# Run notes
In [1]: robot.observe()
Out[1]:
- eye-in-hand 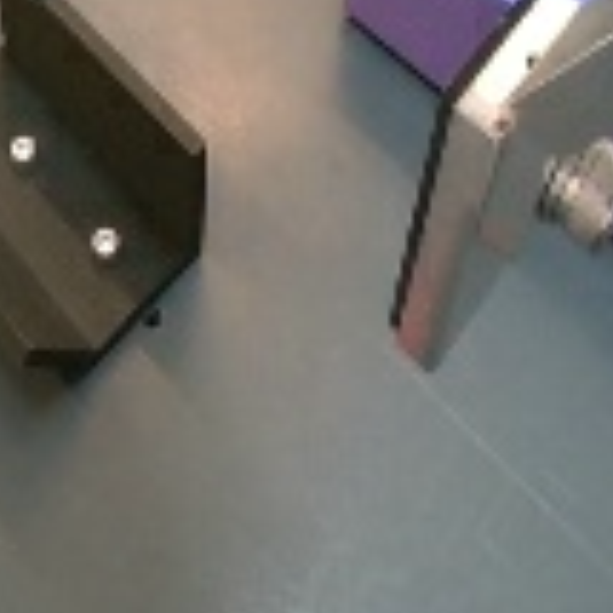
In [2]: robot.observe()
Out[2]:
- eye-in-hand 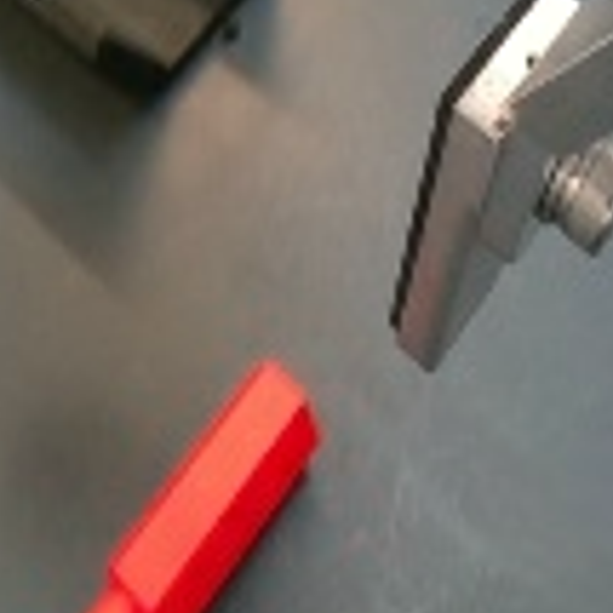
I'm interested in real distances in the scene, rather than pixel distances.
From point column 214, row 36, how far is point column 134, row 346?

Estimated: 9.2cm.

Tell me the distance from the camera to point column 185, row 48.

The camera is 28.3cm from point column 185, row 48.

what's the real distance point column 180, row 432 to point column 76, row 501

Approximately 3.0cm.

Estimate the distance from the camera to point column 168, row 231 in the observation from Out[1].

Around 34.7cm.

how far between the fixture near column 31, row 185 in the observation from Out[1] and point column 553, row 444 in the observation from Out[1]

The distance is about 21.2cm.

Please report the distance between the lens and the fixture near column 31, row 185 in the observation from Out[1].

About 35.0cm.

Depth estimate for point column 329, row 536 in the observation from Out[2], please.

22.7cm.

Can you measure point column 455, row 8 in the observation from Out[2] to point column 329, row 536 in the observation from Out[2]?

It's about 14.7cm.

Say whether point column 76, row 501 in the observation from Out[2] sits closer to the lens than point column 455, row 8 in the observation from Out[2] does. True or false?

True.

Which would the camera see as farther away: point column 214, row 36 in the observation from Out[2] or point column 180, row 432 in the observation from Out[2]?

That would be point column 214, row 36 in the observation from Out[2].

